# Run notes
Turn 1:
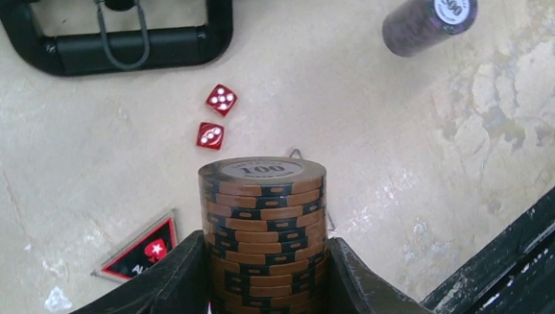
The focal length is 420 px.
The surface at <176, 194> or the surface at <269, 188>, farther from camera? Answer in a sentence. Of the pair the surface at <176, 194> and the surface at <269, 188>, the one farther out is the surface at <176, 194>.
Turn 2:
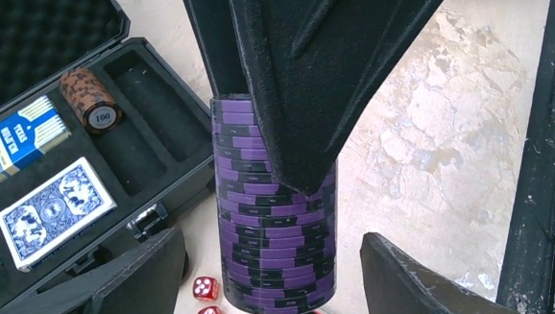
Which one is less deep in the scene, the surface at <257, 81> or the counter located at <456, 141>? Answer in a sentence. Of the two, the surface at <257, 81> and the counter located at <456, 141>, the one nearest the camera is the surface at <257, 81>.
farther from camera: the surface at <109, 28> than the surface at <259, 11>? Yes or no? Yes
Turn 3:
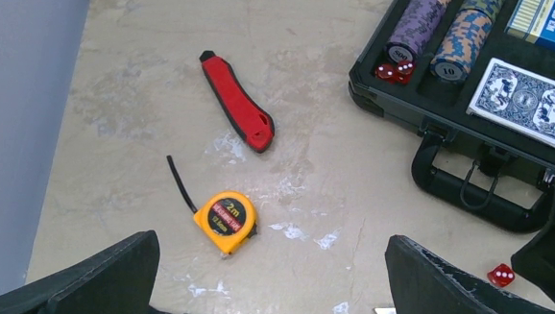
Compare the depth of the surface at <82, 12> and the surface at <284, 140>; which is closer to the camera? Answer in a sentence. Depth-wise, of the surface at <82, 12> and the surface at <284, 140>, the nearer is the surface at <284, 140>.
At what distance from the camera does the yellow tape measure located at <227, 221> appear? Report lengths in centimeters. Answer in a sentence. In this image, the depth of the yellow tape measure located at <227, 221> is roughly 42 centimetres.
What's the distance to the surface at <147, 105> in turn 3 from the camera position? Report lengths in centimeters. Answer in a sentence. The surface at <147, 105> in turn 3 appears at a camera distance of 52 centimetres.
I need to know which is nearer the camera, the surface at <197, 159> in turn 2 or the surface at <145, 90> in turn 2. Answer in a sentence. Looking at the surface at <197, 159> in turn 2 and the surface at <145, 90> in turn 2, the camera sits closer to the surface at <197, 159> in turn 2.
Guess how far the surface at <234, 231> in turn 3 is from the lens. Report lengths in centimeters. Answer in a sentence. From where the picture was taken, the surface at <234, 231> in turn 3 is about 42 centimetres away.
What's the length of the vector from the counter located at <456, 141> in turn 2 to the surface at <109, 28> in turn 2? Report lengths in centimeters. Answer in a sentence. A string stretched from the counter located at <456, 141> in turn 2 to the surface at <109, 28> in turn 2 would measure 41 centimetres.
